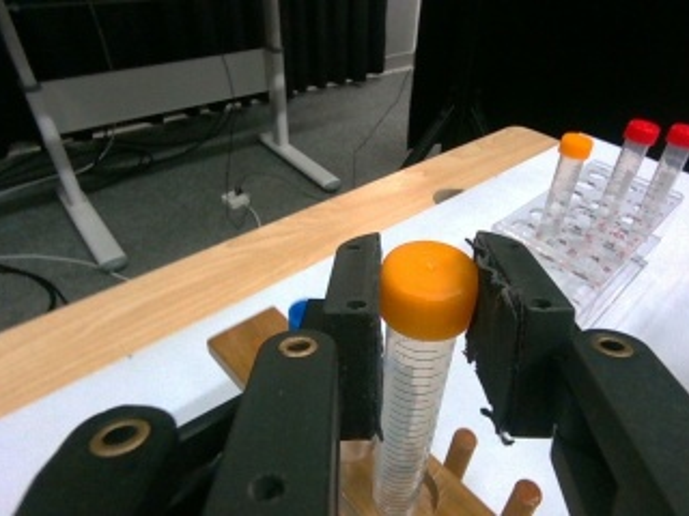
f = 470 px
<question>how far away is point 584,416 from the camera in this shot
Answer in cm.</question>
<answer>6.5 cm</answer>
<question>What is the range offset of point 332,149 behind point 463,463? Answer in cm.</question>
<answer>178.4 cm</answer>
<question>Tell me the distance from the camera to point 429,115. Answer in cm.</question>
<answer>159.4 cm</answer>
